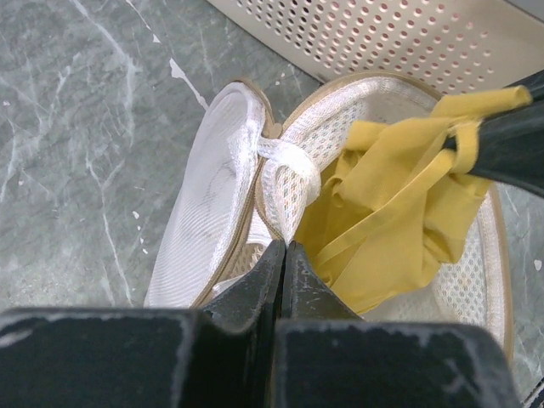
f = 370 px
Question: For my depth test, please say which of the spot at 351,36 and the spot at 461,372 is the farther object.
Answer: Ranking the spot at 351,36 and the spot at 461,372 by depth, the farther comes out as the spot at 351,36.

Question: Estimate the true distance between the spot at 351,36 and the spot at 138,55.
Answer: As the crow flies, the spot at 351,36 to the spot at 138,55 is 19.3 cm.

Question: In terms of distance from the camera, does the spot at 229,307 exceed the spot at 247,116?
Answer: no

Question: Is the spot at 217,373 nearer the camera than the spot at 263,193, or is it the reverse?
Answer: Between the spot at 217,373 and the spot at 263,193, the lens is nearest to the spot at 217,373.

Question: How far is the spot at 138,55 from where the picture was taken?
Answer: The scene depth at the spot at 138,55 is 34.1 cm.

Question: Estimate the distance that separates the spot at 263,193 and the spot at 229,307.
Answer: The spot at 229,307 lies at a distance from the spot at 263,193 of about 7.3 cm.

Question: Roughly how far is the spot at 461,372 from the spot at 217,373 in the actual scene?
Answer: A straight line from the spot at 461,372 to the spot at 217,373 would be 2.7 cm long.

